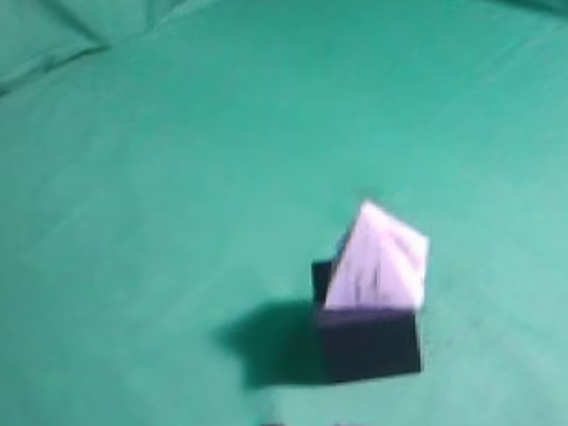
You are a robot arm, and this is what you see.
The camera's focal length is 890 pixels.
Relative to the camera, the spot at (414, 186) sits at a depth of 710 mm.
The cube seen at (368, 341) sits 539 mm from the camera.
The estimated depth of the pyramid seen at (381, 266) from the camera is 528 mm.
